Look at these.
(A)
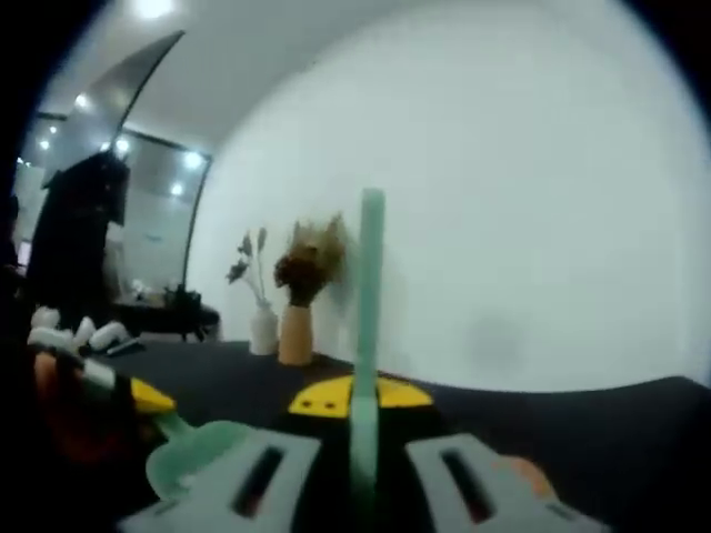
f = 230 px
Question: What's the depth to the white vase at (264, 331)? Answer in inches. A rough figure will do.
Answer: 21 inches.

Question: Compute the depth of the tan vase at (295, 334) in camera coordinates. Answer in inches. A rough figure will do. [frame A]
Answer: 19 inches.

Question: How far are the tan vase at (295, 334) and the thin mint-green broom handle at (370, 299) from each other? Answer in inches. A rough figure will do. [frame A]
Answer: 18 inches.

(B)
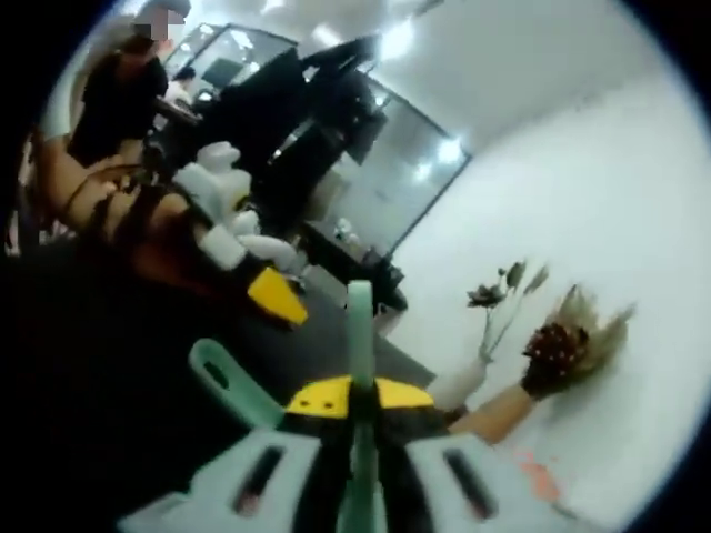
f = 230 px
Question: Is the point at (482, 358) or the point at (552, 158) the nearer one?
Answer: The point at (482, 358).

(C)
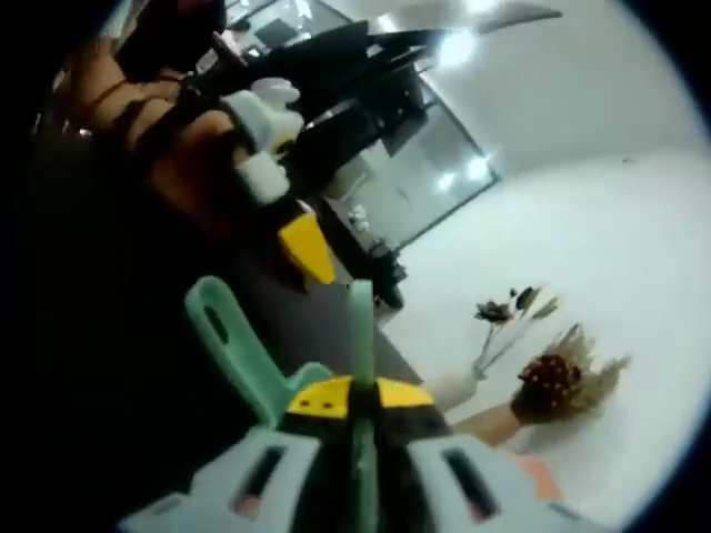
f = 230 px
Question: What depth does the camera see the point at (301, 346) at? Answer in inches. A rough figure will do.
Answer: 8 inches.

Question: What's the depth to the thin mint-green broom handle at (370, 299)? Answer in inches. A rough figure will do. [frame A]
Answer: 3 inches.

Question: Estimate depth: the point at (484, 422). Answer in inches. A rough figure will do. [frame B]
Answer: 10 inches.

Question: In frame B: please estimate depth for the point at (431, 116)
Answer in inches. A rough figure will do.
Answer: 79 inches.

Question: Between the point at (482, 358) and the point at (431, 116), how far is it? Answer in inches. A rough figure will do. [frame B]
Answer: 96 inches.

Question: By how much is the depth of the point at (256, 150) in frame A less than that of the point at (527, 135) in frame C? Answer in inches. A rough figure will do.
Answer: 9 inches.

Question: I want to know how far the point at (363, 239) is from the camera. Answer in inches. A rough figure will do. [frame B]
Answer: 89 inches.

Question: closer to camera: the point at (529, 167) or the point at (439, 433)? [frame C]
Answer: The point at (439, 433).

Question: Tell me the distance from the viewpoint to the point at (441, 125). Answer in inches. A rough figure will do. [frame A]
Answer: 19 inches.

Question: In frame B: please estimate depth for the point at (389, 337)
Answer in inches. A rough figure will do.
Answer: 45 inches.

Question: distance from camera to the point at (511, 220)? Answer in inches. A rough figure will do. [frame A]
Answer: 15 inches.

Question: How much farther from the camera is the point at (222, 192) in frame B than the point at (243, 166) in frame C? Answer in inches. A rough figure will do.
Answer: 2 inches.

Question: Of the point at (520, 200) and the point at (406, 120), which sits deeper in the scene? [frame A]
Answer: The point at (406, 120).

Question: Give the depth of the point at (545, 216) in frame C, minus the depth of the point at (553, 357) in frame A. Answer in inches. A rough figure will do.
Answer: 23 inches.

